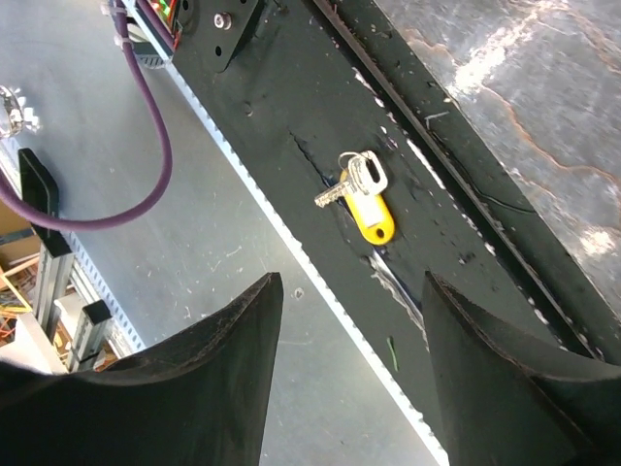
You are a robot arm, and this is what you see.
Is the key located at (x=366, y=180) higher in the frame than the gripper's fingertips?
Yes.
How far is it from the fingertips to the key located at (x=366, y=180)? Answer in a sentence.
The straight-line distance between the gripper tips and the key located at (x=366, y=180) is 9.9 cm.
